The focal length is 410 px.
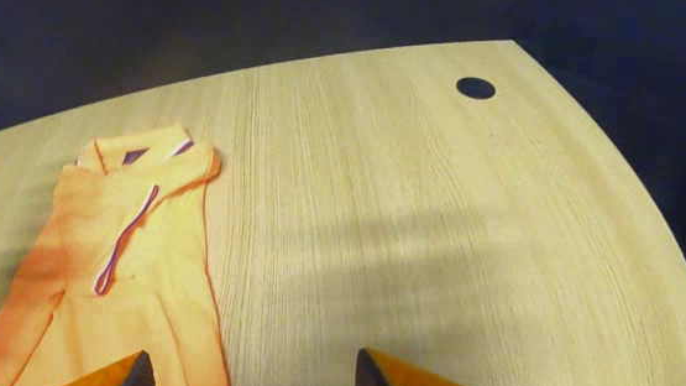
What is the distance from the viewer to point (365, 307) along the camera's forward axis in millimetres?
298

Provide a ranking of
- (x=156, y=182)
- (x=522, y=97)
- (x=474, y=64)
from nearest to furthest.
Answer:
(x=156, y=182) < (x=522, y=97) < (x=474, y=64)

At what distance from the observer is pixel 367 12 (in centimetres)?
52.8

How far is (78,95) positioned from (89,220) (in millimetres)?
348

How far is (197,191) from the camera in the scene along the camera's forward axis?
0.400 m

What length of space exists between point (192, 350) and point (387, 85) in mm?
431

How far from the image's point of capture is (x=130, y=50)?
511mm

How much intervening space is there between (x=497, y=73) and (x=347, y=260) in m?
0.391

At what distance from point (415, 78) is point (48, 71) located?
58.8 cm

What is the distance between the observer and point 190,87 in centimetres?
57.5

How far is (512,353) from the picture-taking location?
10.15 inches

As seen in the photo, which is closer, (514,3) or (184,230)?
(184,230)

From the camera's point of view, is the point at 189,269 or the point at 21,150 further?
the point at 21,150

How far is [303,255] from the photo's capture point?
1.106 ft

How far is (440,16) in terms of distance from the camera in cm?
54.2

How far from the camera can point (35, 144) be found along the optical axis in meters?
0.522

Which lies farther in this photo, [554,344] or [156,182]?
[156,182]

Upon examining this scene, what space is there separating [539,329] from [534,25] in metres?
0.545

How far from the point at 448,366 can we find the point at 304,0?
20.42 inches

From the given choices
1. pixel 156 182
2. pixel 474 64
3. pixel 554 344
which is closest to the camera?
pixel 554 344

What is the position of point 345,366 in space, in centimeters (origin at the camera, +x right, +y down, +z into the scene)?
(0.8, 14.2, 26.4)

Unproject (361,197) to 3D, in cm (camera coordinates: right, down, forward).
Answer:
(1.8, 0.5, 38.1)

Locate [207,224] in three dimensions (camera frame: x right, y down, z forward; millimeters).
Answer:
(-133, 36, 371)
